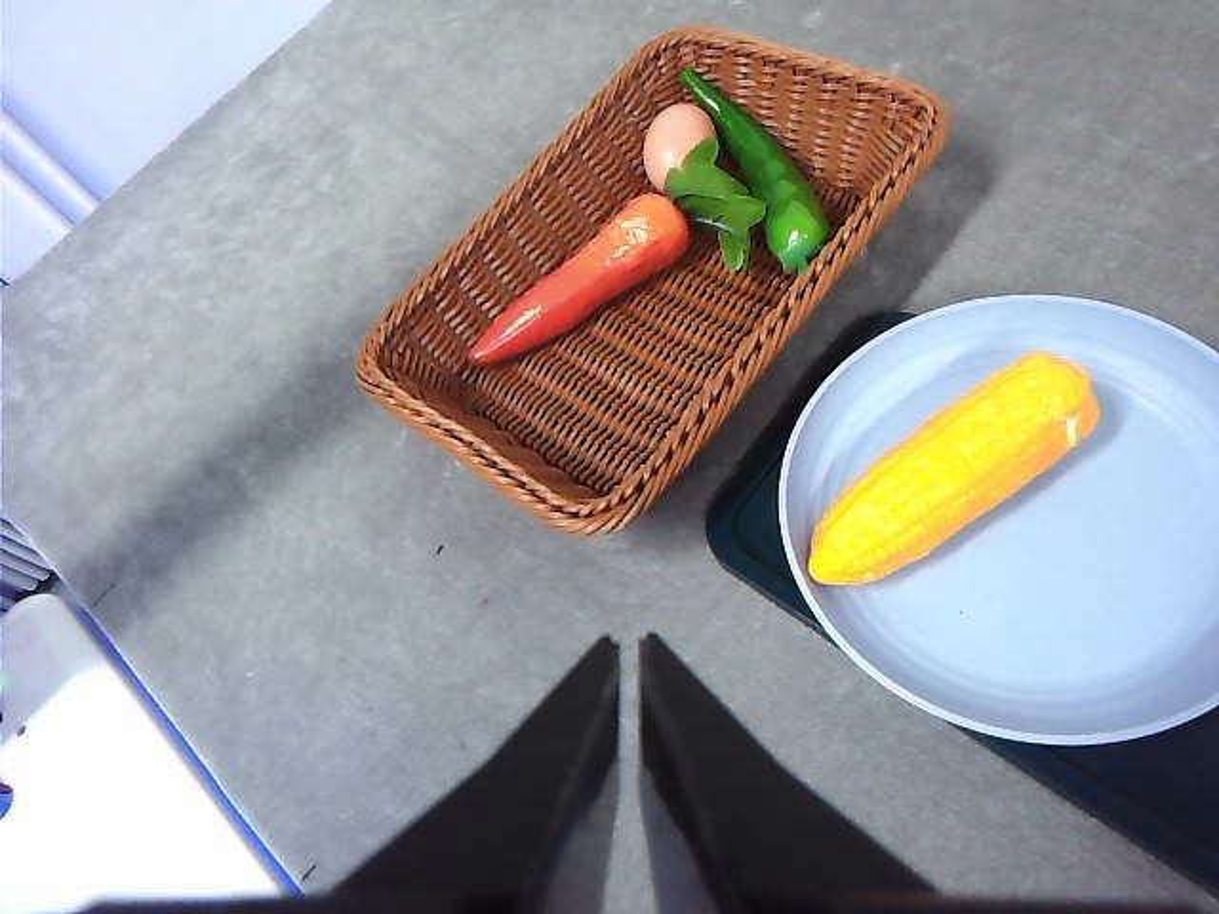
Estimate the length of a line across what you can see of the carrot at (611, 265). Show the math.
Actual span ≈ 12.6 cm
Edges: (501, 361), (677, 209)
Span in the image = sqrt((677 - 501)^2 + (361 - 209)^2) = 233 px
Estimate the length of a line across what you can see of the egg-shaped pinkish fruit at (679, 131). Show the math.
Actual span ≈ 4.4 cm
Edges: (646, 167), (700, 109)
Span in the image = sqrt((700 - 646)^2 + (167 - 109)^2) = 79 px
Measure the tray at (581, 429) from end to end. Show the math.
Actual span ≈ 28.6 cm
Edges: (470, 466), (811, 53)
Span in the image = sqrt((811 - 470)^2 + (466 - 53)^2) = 536 px
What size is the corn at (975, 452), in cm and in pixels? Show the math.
Actual span ≈ 13.5 cm
Edges: (810, 571), (1086, 374)
Span in the image = sqrt((1086 - 810)^2 + (571 - 374)^2) = 339 px
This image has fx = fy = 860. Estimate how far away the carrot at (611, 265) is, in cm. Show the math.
Distance from the camera = focal length * actual span / span in the image = 860 * 12.6 / 233 = 46.5 cm
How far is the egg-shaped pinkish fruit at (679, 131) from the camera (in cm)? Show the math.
Distance from the camera = focal length * actual span / span in the image = 860 * 4.4 / 79 = 47.9 cm
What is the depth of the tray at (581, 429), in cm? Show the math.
Distance from the camera = focal length * actual span / span in the image = 860 * 28.6 / 536 = 45.9 cm
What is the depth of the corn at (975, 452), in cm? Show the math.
Distance from the camera = focal length * actual span / span in the image = 860 * 13.5 / 339 = 34.2 cm
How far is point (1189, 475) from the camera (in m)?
0.35
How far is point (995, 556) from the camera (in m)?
0.36
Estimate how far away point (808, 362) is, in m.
0.44
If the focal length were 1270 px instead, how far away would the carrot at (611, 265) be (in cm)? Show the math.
Distance from the camera = focal length * actual span / span in the image = 1270 * 12.6 / 233 = 68.7 cm
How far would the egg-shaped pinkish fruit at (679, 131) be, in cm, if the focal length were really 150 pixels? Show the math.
Distance from the camera = focal length * actual span / span in the image = 150 * 4.4 / 79 = 8.4 cm
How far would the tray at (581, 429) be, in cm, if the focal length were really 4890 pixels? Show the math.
Distance from the camera = focal length * actual span / span in the image = 4890 * 28.6 / 536 = 260.9 cm
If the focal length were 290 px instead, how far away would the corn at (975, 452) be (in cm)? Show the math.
Distance from the camera = focal length * actual span / span in the image = 290 * 13.5 / 339 = 11.5 cm
